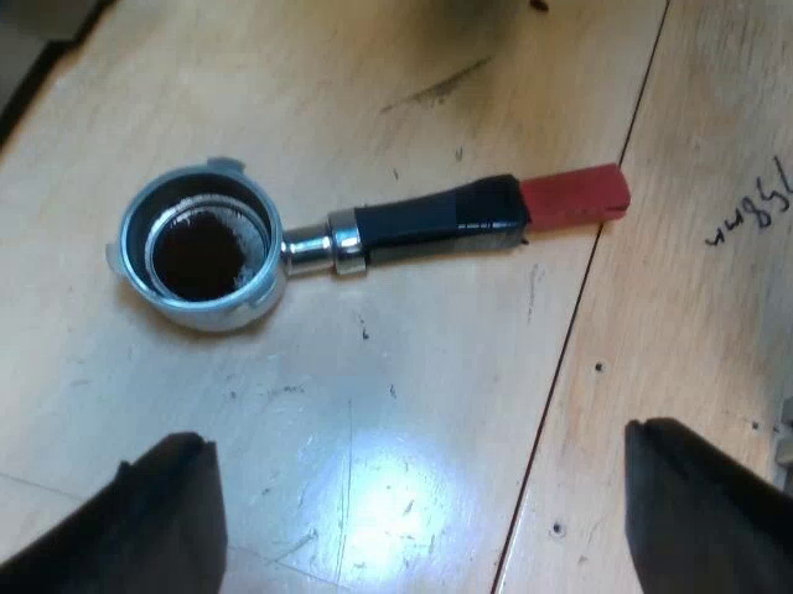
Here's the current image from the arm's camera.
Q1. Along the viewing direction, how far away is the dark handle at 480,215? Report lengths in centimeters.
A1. 31.3 centimeters

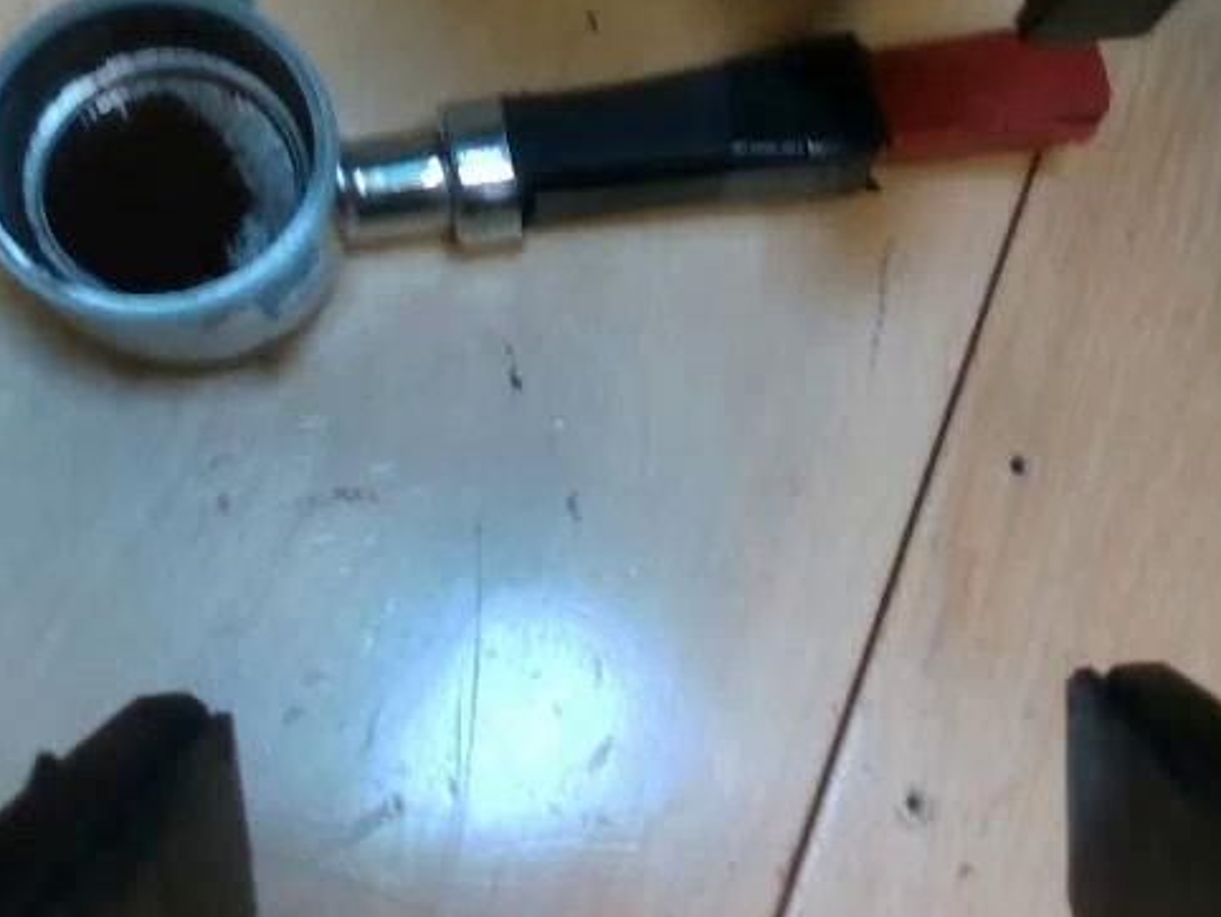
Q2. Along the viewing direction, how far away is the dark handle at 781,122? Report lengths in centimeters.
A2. 29.0 centimeters

